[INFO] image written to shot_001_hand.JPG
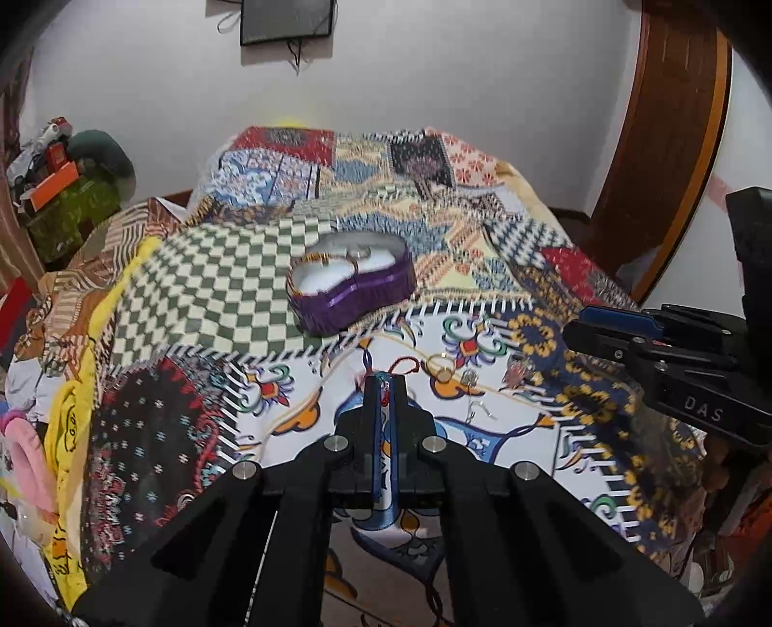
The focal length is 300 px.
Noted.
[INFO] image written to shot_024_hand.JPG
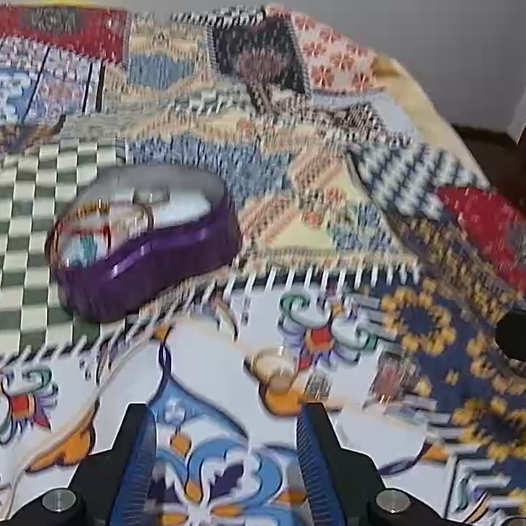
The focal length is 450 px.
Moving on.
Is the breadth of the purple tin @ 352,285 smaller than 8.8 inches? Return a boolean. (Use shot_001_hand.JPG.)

True

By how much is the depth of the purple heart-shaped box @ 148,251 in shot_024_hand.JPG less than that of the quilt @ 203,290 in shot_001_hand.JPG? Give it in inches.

1.2 inches

